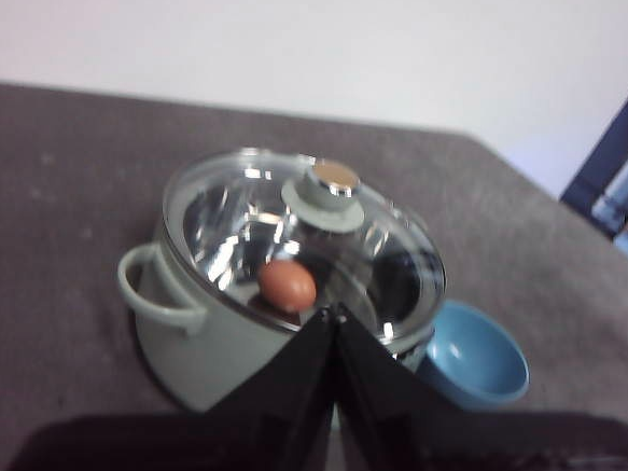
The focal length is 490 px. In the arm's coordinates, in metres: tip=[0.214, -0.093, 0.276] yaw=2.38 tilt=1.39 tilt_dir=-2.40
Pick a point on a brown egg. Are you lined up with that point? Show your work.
Brown egg: at (288, 285)
Going straight down, the gripper lands: below the image
Gap right in the image ≈ 0.022 m
Gap up in the image ≈ 0.236 m
Image right, in the arm's axes = (cos(yaw), sin(yaw)) = (cos(2.38), sin(2.38)) = (-0.724, 0.690)
Image up, in the arm's axes = (-sin(yaw), cos(yaw)) = (-0.690, -0.724)
Move = gap right × image right + gap up × image up = 0.022 × (-0.724, 0.690) + 0.236 × (-0.690, -0.724) = (-0.179, -0.156) m
Goal = tip + move = (0.214, -0.093) + (-0.179, -0.156) = (0.035, -0.249) m
Distance to move = √((-0.179)² + (-0.156)²) = 0.237 m
Lined up (within 0.02 m)? 0.237 ≥ 0.02, so no
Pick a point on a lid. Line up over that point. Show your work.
Lid: at (247, 208)
Going straight down, the gripper lands: below the image
Gap right in the image ≈ -0.030 m
Gap up in the image ≈ 0.306 m
Image right, in the arm's axes = (cos(yaw), sin(yaw)) = (cos(2.38), sin(2.38)) = (-0.724, 0.690)
Image up, in the arm's axes = (-sin(yaw), cos(yaw)) = (-0.690, -0.724)
Move = gap right × image right + gap up × image up = -0.030 × (-0.724, 0.690) + 0.306 × (-0.690, -0.724) = (-0.189, -0.242) m
Goal = tip + move = (0.214, -0.093) + (-0.189, -0.242) = (0.025, -0.335) m
Distance to move = √((-0.189)² + (-0.242)²) = 0.307 m
Lined up to begin with (within 0.02 m)? 0.307 ≥ 0.02, so no
